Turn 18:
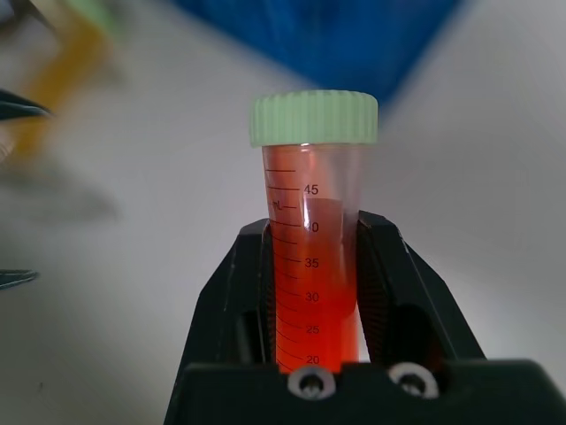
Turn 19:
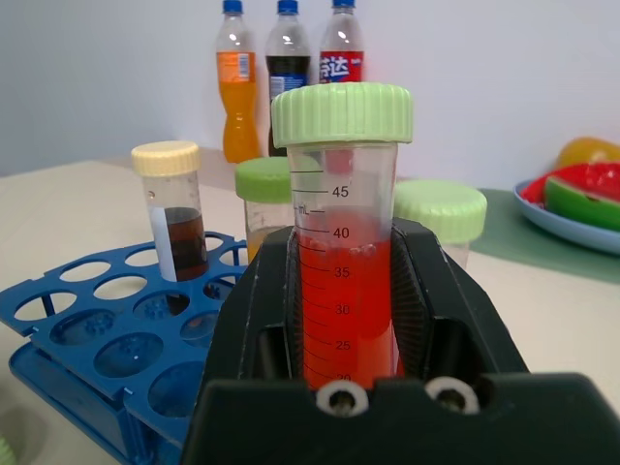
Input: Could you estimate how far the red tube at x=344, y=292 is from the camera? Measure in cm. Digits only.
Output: 9.5
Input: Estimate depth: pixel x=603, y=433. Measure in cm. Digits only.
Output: 4.9
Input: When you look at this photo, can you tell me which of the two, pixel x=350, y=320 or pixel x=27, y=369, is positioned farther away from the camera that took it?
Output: pixel x=27, y=369
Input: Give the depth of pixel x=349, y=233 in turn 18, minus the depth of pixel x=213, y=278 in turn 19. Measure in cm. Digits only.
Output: -12.4
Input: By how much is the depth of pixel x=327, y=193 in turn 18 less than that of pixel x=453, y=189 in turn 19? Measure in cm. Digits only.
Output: 4.1
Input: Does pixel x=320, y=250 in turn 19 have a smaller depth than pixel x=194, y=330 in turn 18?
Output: no
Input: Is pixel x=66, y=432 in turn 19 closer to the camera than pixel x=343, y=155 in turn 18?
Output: no
